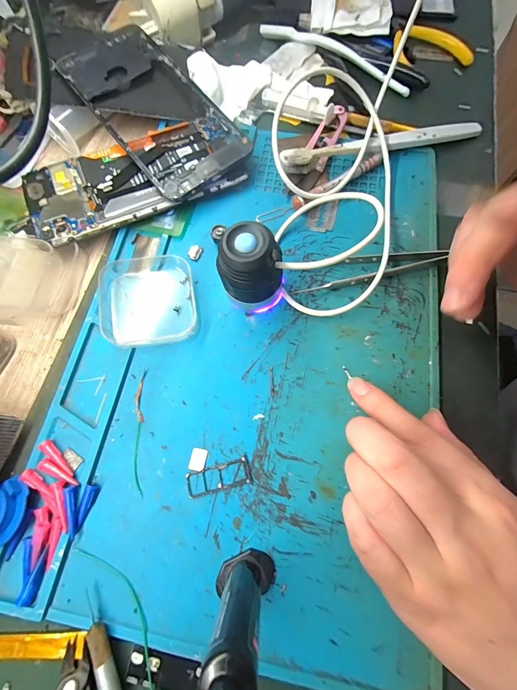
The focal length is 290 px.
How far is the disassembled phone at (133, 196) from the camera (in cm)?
23.6
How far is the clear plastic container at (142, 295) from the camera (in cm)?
20.8
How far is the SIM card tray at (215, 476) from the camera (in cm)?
17.6
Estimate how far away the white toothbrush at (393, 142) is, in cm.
24.7
